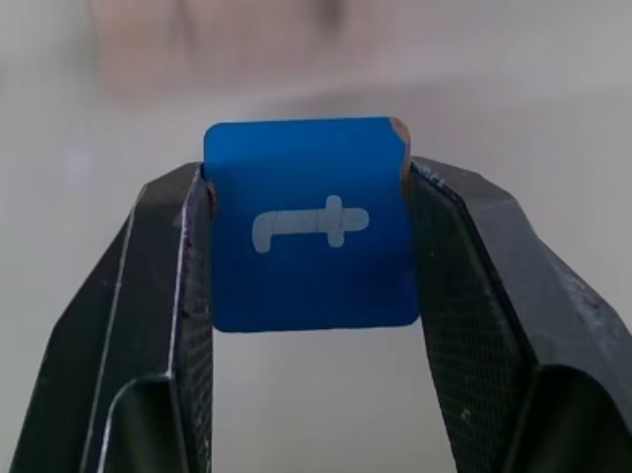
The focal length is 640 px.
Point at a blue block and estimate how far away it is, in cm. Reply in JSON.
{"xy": [312, 228], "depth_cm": 9.6}
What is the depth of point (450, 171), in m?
0.091
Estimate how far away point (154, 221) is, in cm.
7.7
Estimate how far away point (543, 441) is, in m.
0.060
